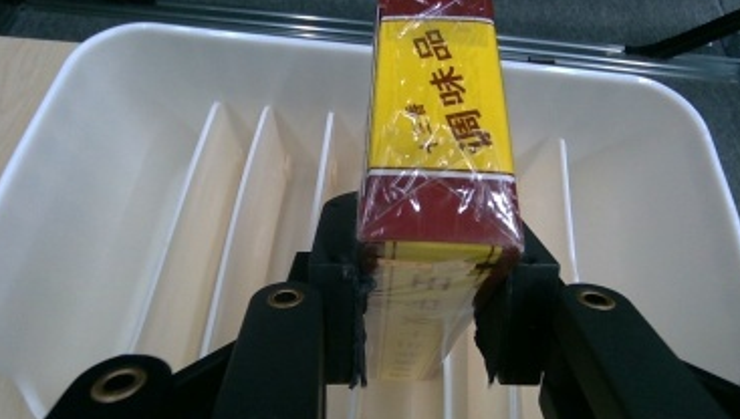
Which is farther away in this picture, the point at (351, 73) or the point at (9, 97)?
Looking at the point at (351, 73) and the point at (9, 97), the one further back is the point at (9, 97).
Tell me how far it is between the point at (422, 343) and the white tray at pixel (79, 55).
The 3D distance between the point at (422, 343) and the white tray at pixel (79, 55) comes to 0.156 m.
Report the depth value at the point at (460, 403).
From the lens, the point at (460, 403) is about 0.194 m away.
